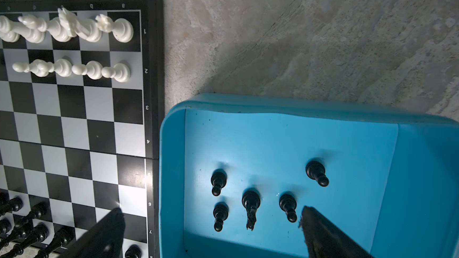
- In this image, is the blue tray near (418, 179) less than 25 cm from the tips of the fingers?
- yes
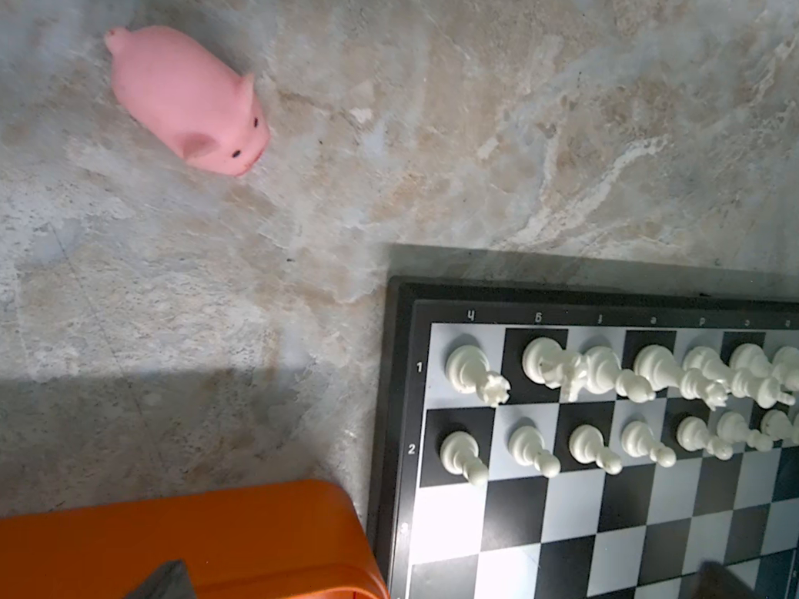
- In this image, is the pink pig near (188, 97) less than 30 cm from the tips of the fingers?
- yes
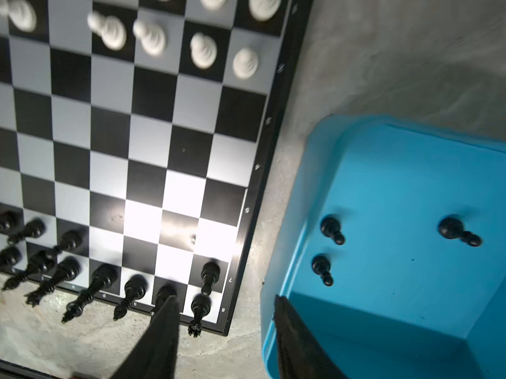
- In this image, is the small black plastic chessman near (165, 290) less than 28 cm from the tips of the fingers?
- yes
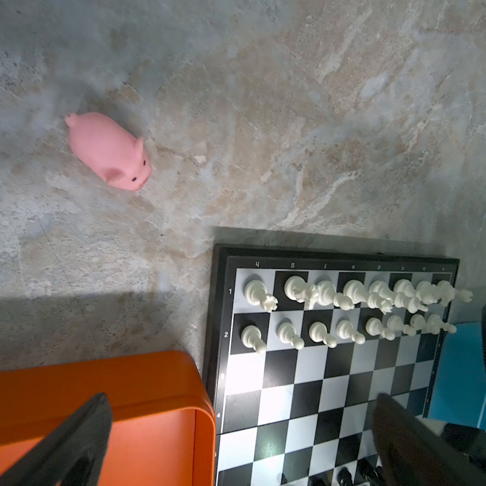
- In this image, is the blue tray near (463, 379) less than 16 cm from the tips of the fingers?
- no
